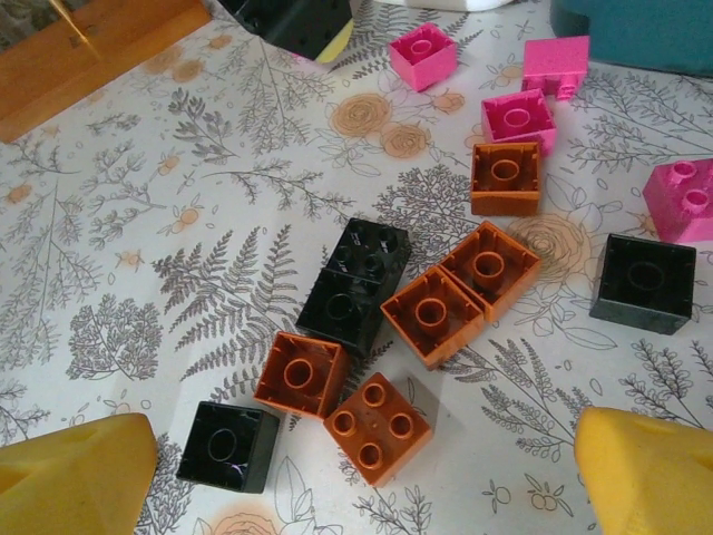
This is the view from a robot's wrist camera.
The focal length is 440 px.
Verify: the point at (426, 171) has smaller depth from the camera than the black lego at (228, 447).

no

The orange lego at (379, 426) nearer to the lens than the orange-brown mat at (90, 57)?

yes

How far from the camera would you say the point at (430, 232) is? Tell me briefly.

It's about 23.1 cm away.

Would the point at (186, 382) be farther from the viewpoint than the point at (679, 490)?

yes

Of the point at (486, 157) and the point at (302, 379), is the latter farther from the camera?

no

In this picture, how far from the camera is the point at (393, 287)? Tell me briefly.

21.2 cm, roughly.

Estimate, in the real 3D scene, the distance from the orange lego at (379, 426) to the black lego at (228, 447). Tell me briefly.

Approximately 6.5 cm.

Now find how far the orange-brown mat at (90, 57) is from the point at (186, 382). Tell me briefly.

They're about 33.0 cm apart.

